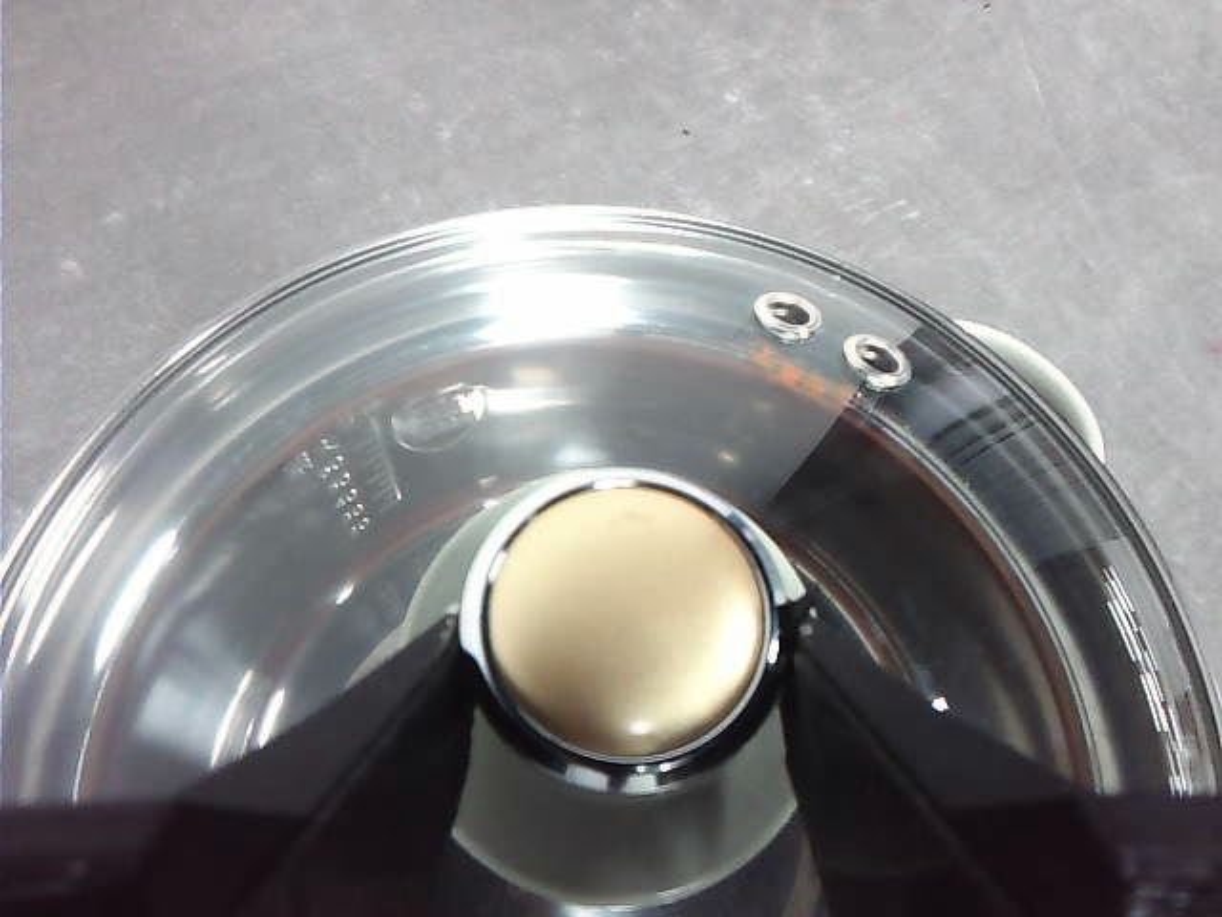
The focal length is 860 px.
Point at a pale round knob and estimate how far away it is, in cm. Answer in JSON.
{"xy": [625, 602], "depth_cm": 11.1}
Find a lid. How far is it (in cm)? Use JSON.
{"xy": [222, 562], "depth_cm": 17.0}
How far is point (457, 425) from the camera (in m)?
0.19
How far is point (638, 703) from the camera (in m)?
0.10
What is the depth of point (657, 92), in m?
0.47
